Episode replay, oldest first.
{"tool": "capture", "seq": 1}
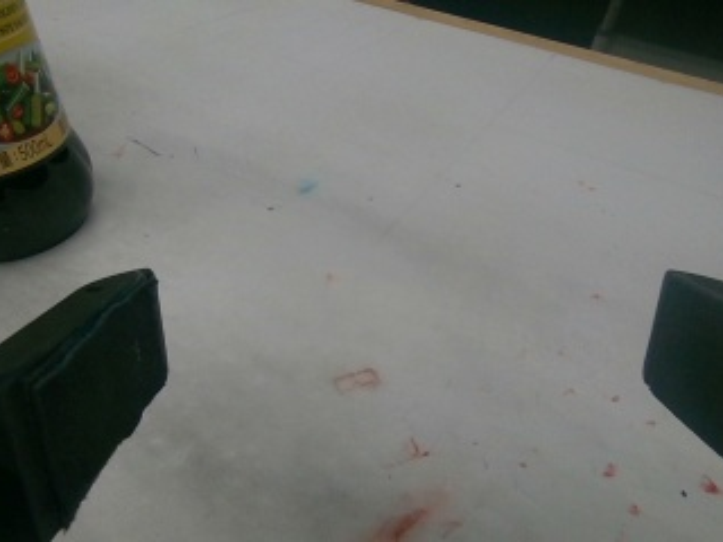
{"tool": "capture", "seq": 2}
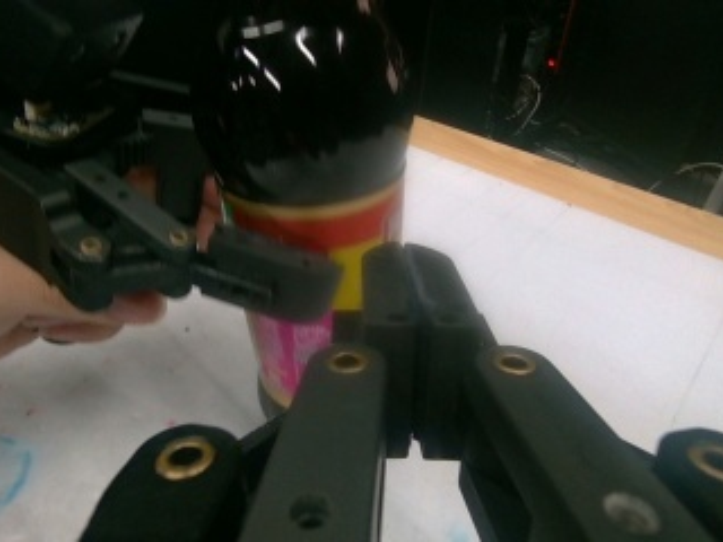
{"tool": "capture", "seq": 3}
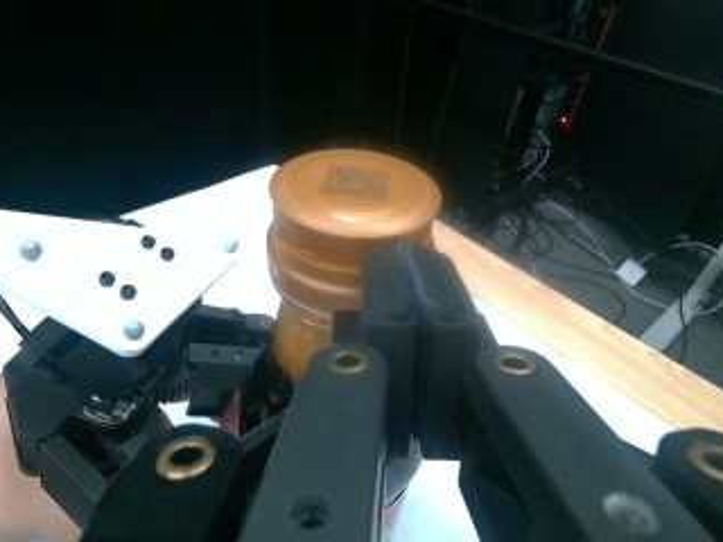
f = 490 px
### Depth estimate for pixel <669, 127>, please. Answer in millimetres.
1447

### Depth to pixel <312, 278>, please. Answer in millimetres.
110

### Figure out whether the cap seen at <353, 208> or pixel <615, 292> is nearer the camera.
cap seen at <353, 208>

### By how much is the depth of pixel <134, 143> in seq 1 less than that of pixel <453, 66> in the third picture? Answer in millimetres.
1070

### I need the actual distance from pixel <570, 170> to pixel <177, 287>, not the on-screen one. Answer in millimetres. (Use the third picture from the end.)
206

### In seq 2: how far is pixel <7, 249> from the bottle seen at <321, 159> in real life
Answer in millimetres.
93

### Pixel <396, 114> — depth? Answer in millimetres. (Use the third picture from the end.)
292

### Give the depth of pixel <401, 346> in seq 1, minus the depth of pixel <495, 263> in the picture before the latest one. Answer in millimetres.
-159

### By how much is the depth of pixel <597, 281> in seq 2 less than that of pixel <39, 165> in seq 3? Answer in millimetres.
487

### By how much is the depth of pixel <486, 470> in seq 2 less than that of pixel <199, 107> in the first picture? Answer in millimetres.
206

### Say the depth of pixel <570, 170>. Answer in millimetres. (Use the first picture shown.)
262

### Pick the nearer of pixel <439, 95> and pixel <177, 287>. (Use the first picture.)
pixel <177, 287>

